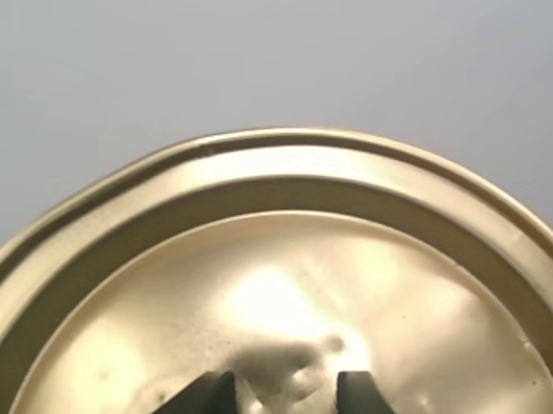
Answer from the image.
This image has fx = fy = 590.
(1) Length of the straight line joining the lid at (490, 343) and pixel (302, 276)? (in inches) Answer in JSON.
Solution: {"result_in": 2.0}
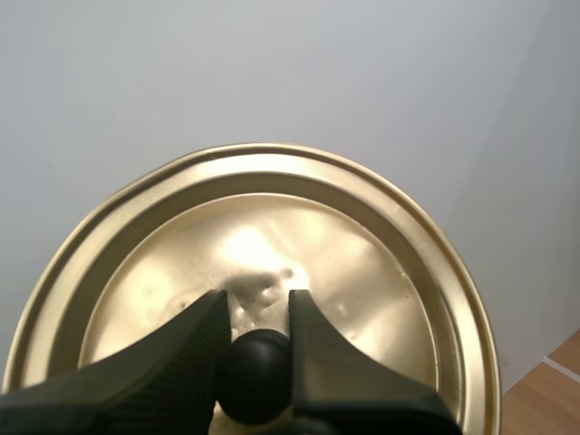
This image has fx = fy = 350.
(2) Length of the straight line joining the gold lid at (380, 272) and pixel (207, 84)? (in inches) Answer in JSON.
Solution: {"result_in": 10.4}
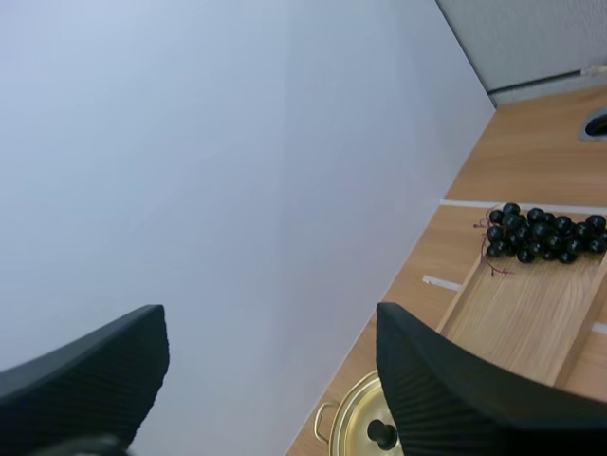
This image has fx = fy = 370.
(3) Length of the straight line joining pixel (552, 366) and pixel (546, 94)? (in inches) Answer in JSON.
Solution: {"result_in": 21.0}
